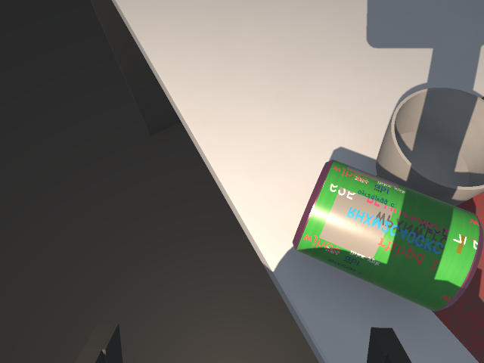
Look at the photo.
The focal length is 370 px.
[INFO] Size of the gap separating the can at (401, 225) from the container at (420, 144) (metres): 0.006
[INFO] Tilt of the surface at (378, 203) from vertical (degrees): 88
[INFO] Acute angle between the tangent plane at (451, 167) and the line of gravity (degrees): 90
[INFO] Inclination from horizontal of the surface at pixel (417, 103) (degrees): 86
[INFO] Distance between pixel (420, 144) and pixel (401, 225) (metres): 0.136
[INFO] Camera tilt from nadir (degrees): 26
